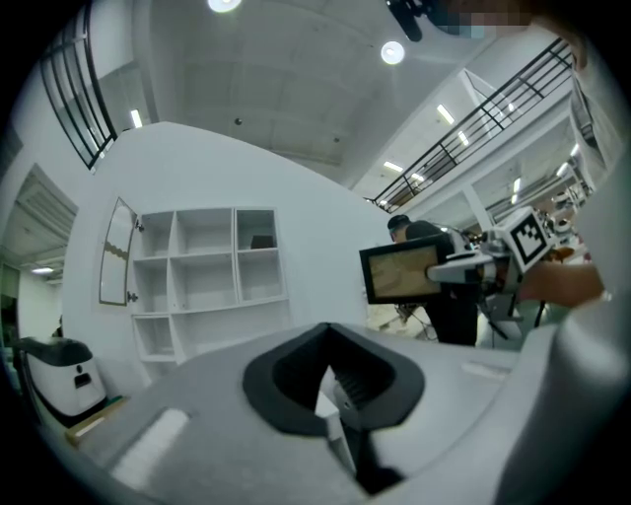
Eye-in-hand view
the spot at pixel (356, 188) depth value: 17.3ft.
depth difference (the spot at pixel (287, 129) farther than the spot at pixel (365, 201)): 4.8ft.
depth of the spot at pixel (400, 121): 9.2ft.
